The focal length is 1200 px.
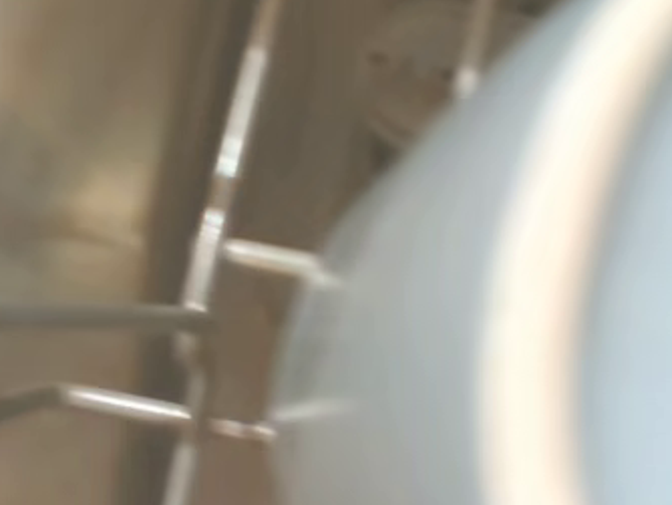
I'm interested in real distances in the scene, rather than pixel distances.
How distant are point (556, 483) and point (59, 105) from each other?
0.579 ft

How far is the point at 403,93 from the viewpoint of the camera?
239mm

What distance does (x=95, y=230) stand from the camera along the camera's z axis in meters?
0.238

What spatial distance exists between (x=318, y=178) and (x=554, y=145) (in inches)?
7.71

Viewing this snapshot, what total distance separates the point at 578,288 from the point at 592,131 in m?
0.010

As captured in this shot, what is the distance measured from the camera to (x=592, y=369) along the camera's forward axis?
0.079 metres

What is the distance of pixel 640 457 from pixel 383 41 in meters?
0.169

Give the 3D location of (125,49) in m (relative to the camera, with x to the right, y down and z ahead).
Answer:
(-0.041, -0.040, 0.238)

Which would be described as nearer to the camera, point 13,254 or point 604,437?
point 604,437

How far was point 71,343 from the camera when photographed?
0.754 feet

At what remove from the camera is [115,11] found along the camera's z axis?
236mm

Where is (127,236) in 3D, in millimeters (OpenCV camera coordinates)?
(-42, -3, 241)

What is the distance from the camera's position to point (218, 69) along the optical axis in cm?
25.3

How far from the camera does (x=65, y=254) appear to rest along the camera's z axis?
0.236 m

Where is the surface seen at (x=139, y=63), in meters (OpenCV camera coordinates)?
(-0.039, -0.037, 0.240)

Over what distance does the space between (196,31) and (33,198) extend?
4.7 cm

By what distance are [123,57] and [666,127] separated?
0.172 meters

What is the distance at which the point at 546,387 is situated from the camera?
0.078 m

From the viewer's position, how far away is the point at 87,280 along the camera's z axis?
238 millimetres
